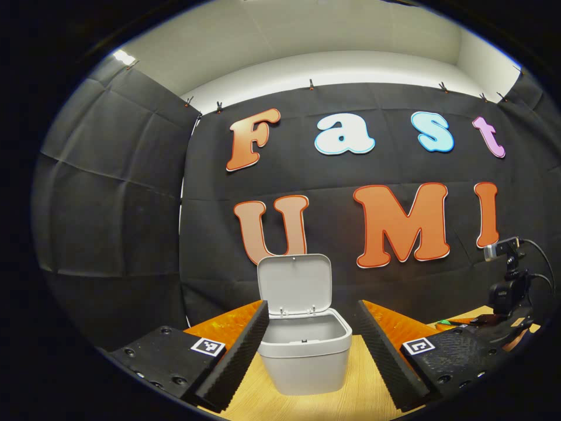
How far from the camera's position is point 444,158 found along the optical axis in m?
0.53

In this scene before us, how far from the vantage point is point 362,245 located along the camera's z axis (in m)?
0.62

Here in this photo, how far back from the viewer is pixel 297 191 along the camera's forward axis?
74.4 centimetres

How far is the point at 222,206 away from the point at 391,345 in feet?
2.90

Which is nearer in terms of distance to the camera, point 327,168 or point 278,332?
point 278,332

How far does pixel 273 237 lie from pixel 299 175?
30.8 centimetres

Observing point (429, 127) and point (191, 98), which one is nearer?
point (429, 127)

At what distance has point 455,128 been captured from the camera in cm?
50.9

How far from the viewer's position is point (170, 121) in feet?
2.65

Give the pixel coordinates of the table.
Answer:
(356, 397)

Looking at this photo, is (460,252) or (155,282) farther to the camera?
(155,282)

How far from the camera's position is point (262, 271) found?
1.659 feet

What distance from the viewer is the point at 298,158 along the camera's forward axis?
2.551ft

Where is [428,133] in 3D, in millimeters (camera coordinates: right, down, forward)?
(632, -399, 567)

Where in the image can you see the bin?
(305,356)

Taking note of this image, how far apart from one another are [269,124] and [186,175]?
1.739ft

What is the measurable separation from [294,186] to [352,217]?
275 mm

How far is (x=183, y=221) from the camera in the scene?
85.1 centimetres

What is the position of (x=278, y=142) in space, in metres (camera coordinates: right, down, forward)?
(-0.018, -0.365, 0.834)
